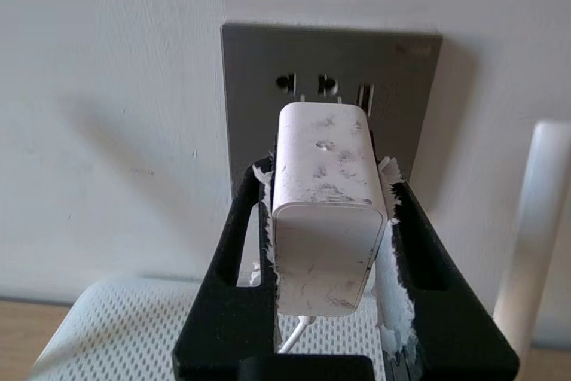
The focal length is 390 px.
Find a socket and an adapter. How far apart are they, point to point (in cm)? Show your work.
Socket: at (331, 69), depth ~ 17.2 cm
Adapter: at (326, 206), depth ~ 9.6 cm
Offset in the image plane ~ 5.8 cm
Depth offset = 17.2 - 9.6 = 7.6 cm
Distance = sqrt(offset in the image plane**2 + depth offset**2) = sqrt(5.8**2 + 7.6**2) = 9.6 cm
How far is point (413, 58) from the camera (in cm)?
16.7
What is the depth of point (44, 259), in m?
0.26
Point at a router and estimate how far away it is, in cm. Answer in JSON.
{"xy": [143, 338], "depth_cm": 22.2}
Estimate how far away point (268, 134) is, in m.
0.19
